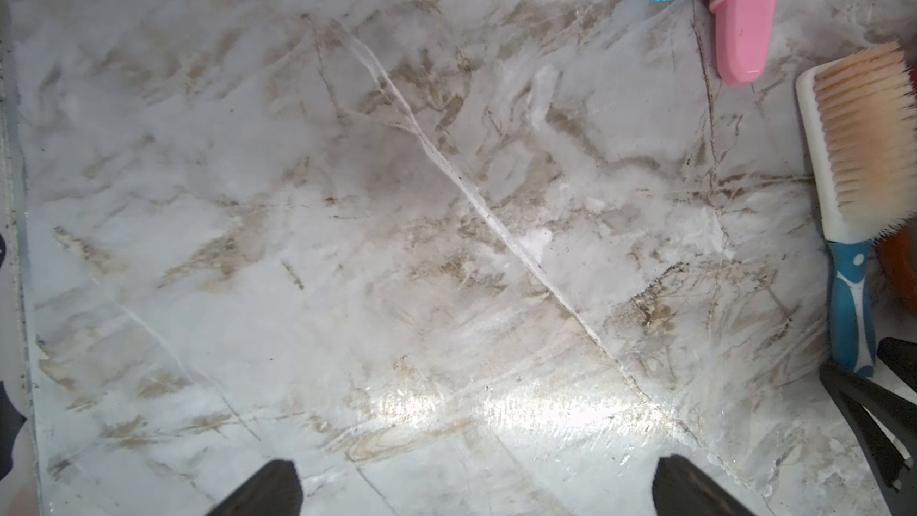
Question: gripper pushed 34 cm where it points... still short of the brush at pixel x=861, y=146? (Y/N)
Answer: N.

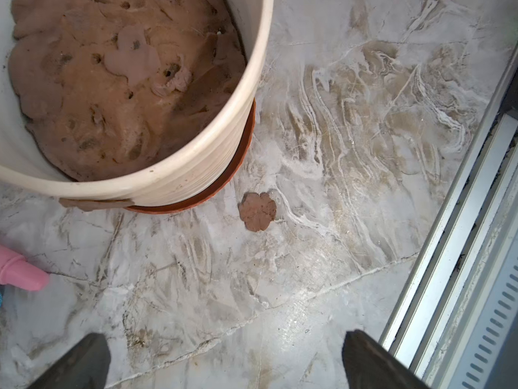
Question: gripper pushed 20 cm where it points... still short of the big brown soil mound at pixel x=121, y=77? (Y/N)
Answer: N.

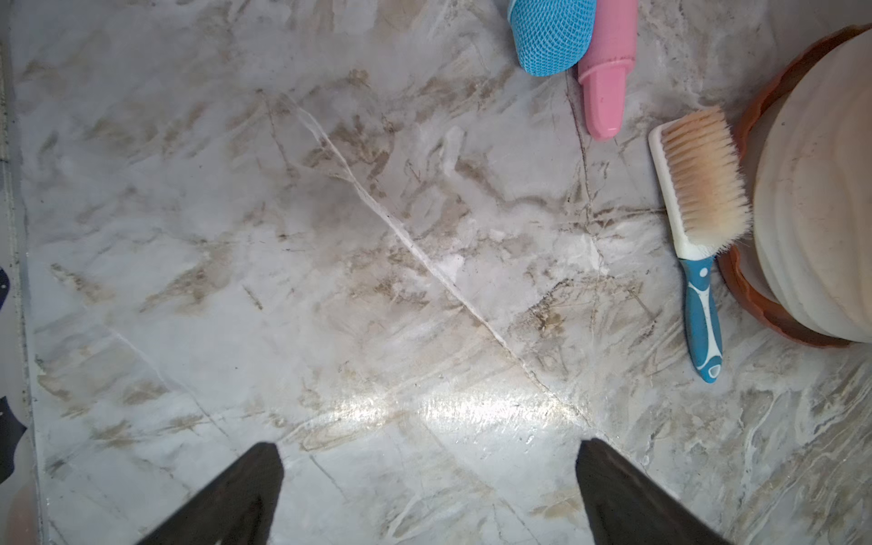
Question: gripper pushed 30 cm where it points... still short of the scrub brush at pixel x=702, y=199? (Y/N)
Answer: N.

